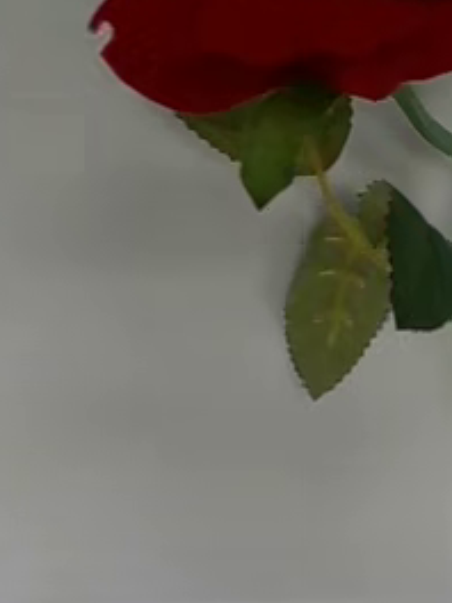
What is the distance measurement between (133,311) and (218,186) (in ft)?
0.133

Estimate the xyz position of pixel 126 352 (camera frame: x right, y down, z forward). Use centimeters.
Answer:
(-2.5, 1.3, 23.7)

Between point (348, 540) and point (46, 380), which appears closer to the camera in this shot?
point (46, 380)

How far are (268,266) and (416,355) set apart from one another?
0.054m

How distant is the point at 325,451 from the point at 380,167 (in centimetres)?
9.2

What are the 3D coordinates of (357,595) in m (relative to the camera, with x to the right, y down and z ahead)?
(0.043, 0.094, 0.306)

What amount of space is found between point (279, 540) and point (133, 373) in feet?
0.265

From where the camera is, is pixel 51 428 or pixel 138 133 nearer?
pixel 138 133

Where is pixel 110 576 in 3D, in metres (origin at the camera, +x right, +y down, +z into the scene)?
(-0.034, 0.082, 0.285)

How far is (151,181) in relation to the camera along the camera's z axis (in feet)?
0.687

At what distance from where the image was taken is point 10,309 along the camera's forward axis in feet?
0.739

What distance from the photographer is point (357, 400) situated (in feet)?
0.843

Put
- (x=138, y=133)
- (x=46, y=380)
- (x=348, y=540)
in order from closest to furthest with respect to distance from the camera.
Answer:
(x=138, y=133), (x=46, y=380), (x=348, y=540)

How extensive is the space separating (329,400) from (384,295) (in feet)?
0.129

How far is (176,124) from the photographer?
202 millimetres

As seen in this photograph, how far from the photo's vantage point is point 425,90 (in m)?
0.204

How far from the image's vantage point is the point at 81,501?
26.6 centimetres

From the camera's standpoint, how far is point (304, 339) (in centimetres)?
24.0

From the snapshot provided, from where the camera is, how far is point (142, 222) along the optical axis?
0.707 ft

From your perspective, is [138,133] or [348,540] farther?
[348,540]

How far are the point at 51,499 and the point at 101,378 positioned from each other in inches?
1.76

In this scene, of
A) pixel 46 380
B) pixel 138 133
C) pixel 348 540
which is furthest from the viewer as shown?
pixel 348 540

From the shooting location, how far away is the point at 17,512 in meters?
0.265
